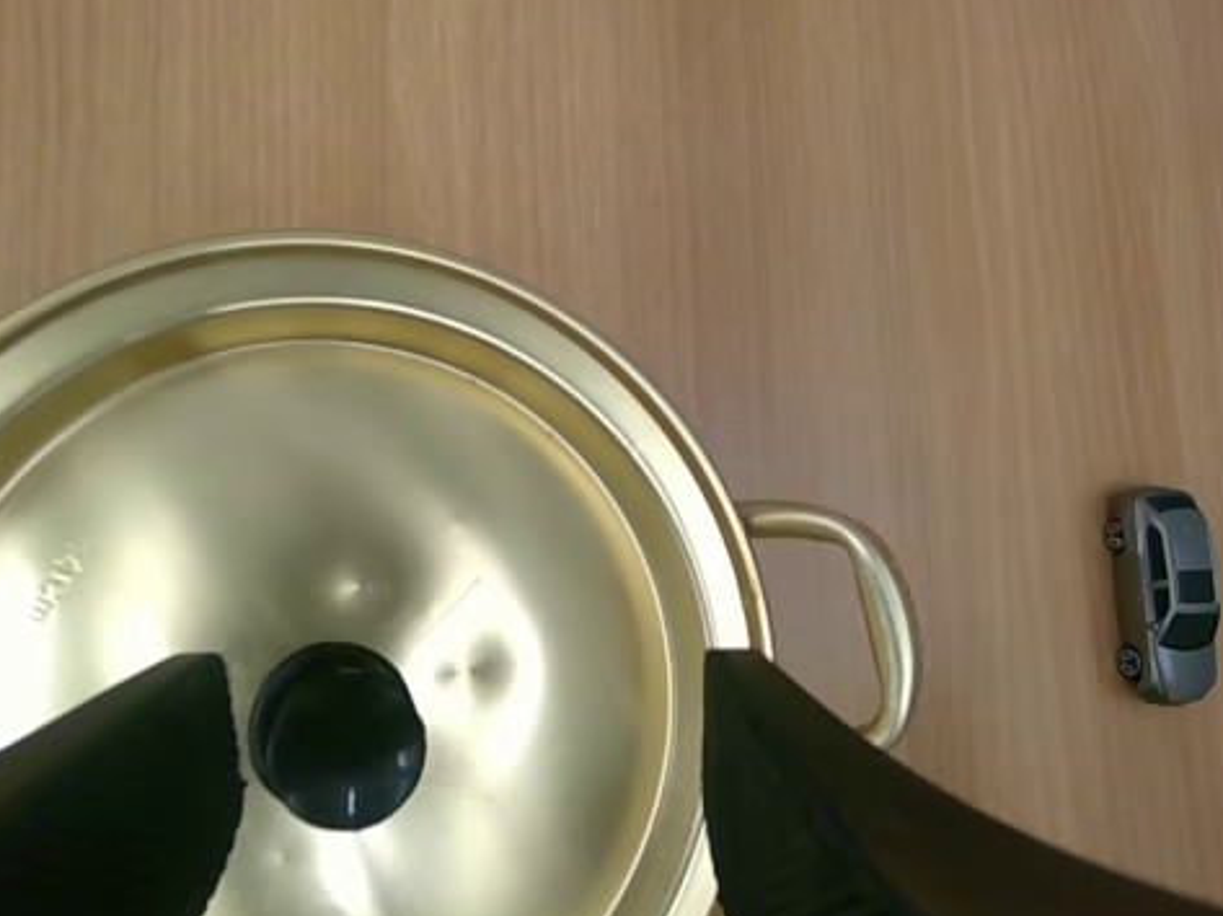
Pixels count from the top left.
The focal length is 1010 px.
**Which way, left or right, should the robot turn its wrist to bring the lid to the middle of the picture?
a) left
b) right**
a) left

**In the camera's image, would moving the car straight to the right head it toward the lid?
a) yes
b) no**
b) no

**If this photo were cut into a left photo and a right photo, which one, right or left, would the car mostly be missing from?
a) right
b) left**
b) left

